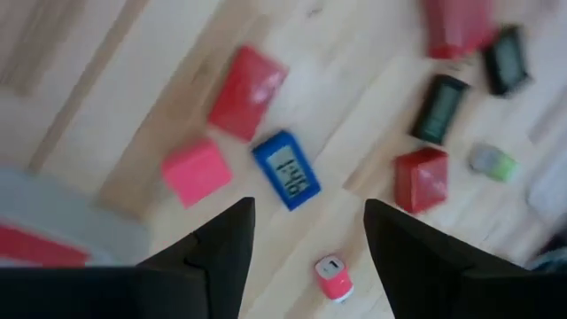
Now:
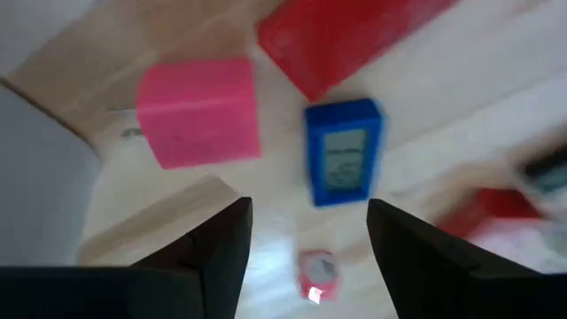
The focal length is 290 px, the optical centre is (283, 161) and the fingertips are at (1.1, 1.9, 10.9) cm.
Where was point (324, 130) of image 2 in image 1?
[265, 155]
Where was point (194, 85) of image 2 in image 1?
[188, 152]
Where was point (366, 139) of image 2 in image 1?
[293, 151]
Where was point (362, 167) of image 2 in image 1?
[304, 170]
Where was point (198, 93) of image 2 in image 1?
[191, 154]
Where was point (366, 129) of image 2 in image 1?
[289, 145]
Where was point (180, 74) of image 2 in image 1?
[180, 152]
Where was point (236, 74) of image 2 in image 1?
[205, 142]
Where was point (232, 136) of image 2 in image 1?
[213, 173]
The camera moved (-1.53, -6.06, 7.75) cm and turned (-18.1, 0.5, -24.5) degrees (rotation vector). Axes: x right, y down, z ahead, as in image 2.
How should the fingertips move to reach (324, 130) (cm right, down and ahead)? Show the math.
Match in image 1: (265, 155)
Lens distortion: small
Corrected for the turn = (265, 155) rotated by (18.1, -0.5, 24.5) degrees = (286, 54)
Shift in y = 54 - 130 = -76 px
Pixels from centre = 54 - 161 = -107 px
Depth = (focal length * move down - pixels from centre * move ahead) / shift = (290 * (-6.06) - (-107) * 7.75) / (-76) = (-1757.4 - (-829.25)) / (-76) = -928.15 / (-76) = 12.2 cm
Right of the camera = (x - centre x) * depth / focal length = (324 - 283) * 12.2 / 290 = 1.7 cm
Down from the camera = (y - centre y) * depth / focal length = (130 - 161) * 12.2 / 290 = -1.3 cm
Offset = (right, down, depth) - fingertips = (1.7, -1.3, 12.2) - (1.1, 1.9, 10.9) = (0.6, -3.2, 1.3) cm
Would the fingertips close on that exact spot? no
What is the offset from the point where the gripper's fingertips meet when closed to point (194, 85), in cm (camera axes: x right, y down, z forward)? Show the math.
Match in image 1: (188, 152)
Lens distortion: small
Corrected for the turn = (188, 152) rotated by (18.1, -0.5, 24.5) degrees = (211, 15)
Shift in y = 15 - 85 = -70 px
Pixels from centre = 15 - 161 = -146 px
Depth = (focal length * move down - pixels from centre * move ahead) / shift = (290 * (-6.06) - (-146) * 7.75) / (-70) = (-1757.4 - (-1131.5)) / (-70) = -625.9 / (-70) = 8.9 cm
Right of the camera = (x - centre x) * depth / focal length = (194 - 283) * 8.9 / 290 = -2.7 cm
Down from the camera = (y - centre y) * depth / focal length = (85 - 161) * 8.9 / 290 = -2.3 cm
Offset = (right, down, depth) - fingertips = (-2.7, -2.3, 8.9) - (1.1, 1.9, 10.9) = (-3.8, -4.2, -2.0) cm
Would the fingertips close on that exact spot? no
